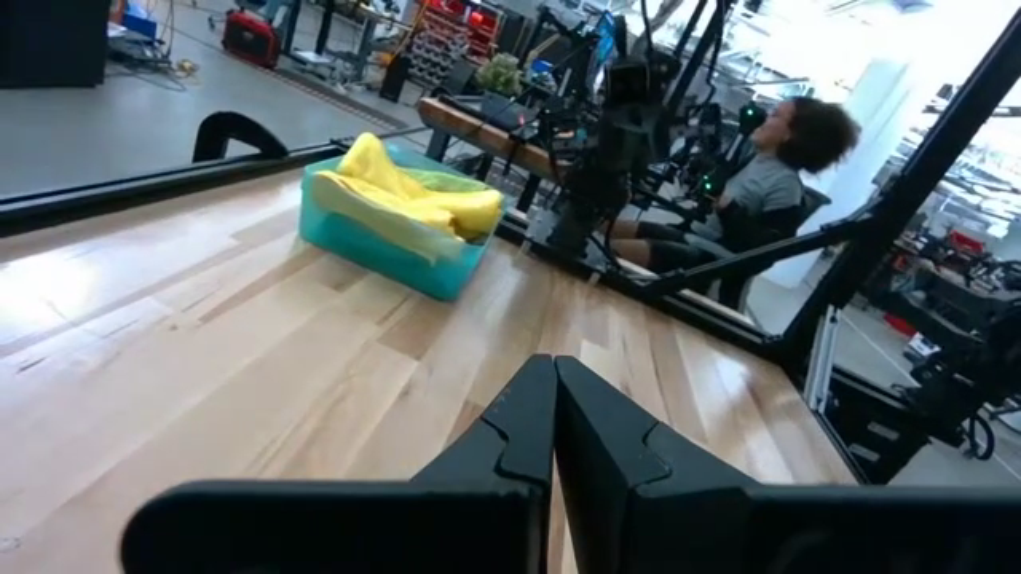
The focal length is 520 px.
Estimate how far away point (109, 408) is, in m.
0.263
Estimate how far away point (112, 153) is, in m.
2.341
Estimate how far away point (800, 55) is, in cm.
428.7
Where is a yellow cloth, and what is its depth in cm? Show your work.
Position in the image: (388, 196)
Edge pixels: (339, 166), (484, 235)
Size in pixels = √((484 − 339)² + (235 − 166)²) = 161 px
Physical size ≈ 16.9 cm
Distance from the camera = focal length × physical size / size in pixels = 520 × 16.9 / 161 = 54.6 cm
